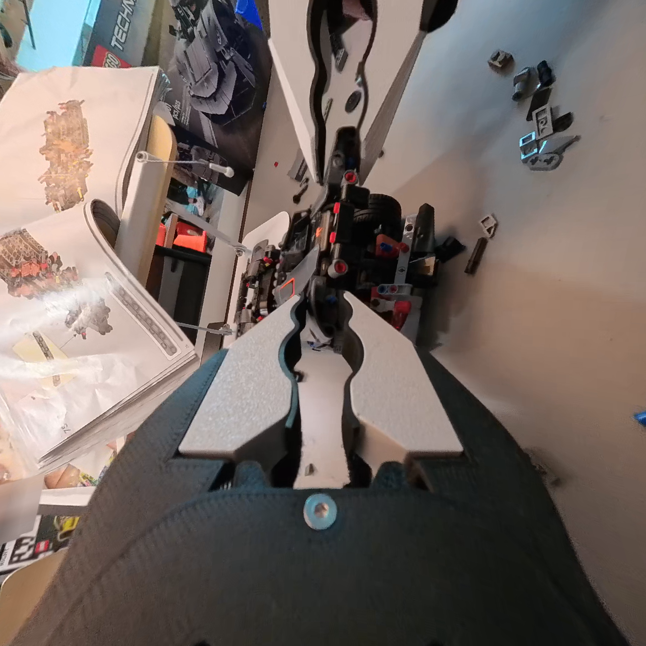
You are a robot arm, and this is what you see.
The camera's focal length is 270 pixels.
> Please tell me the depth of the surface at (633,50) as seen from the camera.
approximately 0.138 m
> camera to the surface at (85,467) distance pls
approximately 0.275 m
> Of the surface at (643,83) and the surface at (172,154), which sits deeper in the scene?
the surface at (172,154)
